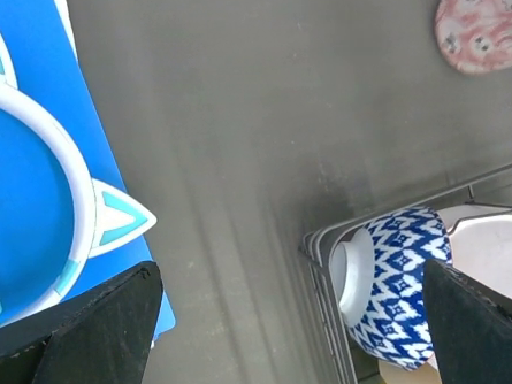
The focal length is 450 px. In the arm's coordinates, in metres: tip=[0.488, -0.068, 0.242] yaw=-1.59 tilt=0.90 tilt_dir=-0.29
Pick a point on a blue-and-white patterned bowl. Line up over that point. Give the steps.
Blue-and-white patterned bowl: at (376, 267)
Going straight down, the gripper lands at: (204, 235)
Error right in the image ≈ 0.095 m
Error up in the image ≈ -0.017 m
Image right, in the arm's axes = (cos(yaw), sin(yaw)) = (cos(-1.59), sin(-1.59)) = (-0.019, -1.000)
Image up, in the arm's axes = (-sin(yaw), cos(yaw)) = (1.000, -0.019)
Move = error right * image right + error up * image up = 0.095 * (-0.019, -1.000) + (-0.017) * (1.000, -0.019) = (-0.019, -0.095) m
Goal = tip + move = (0.488, -0.068) + (-0.019, -0.095) = (0.469, -0.163) m
Distance to move = sqrt((-0.019)^2 + (-0.095)^2) = 0.097 m
Lined up already (within 0.02 m)? 0.097 >= 0.02, so no
